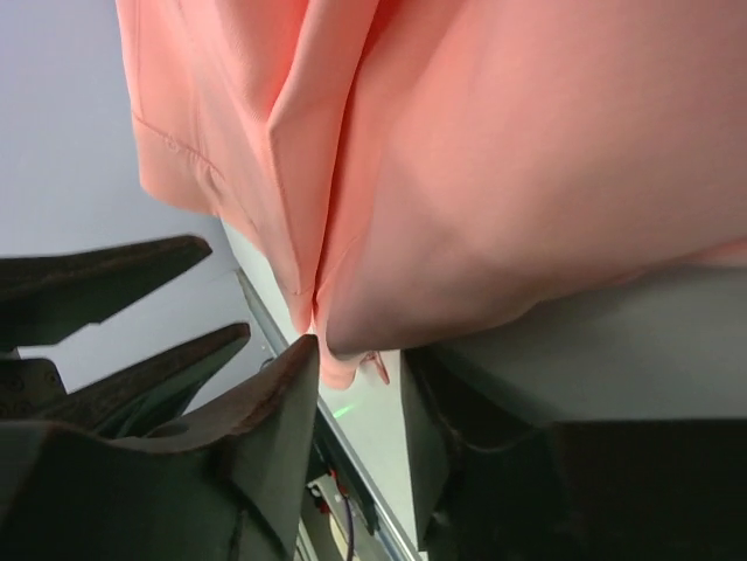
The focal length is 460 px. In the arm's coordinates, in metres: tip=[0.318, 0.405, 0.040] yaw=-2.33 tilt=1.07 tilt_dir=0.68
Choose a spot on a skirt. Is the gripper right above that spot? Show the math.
Skirt: pixel (524, 175)
Spot straight below the gripper: (359, 343)
Error right in the picture: about 0.052 m
Error up in the picture: about 0.086 m
Picture right, in the arm's axes = (cos(yaw), sin(yaw)) = (cos(-2.33), sin(-2.33)) = (-0.688, -0.725)
Picture up, in the arm's axes = (-sin(yaw), cos(yaw)) = (0.725, -0.688)
Move = error right * picture right + error up * picture up = 0.052 * (-0.688, -0.725) + 0.086 * (0.725, -0.688) = (0.027, -0.097) m
Target = tip + move = (0.318, 0.405) + (0.027, -0.097) = (0.345, 0.308) m
Distance to move = sqrt(0.027^2 + (-0.097)^2) = 0.101 m
Lined up (within 0.02 m)? 0.101 >= 0.02, so no
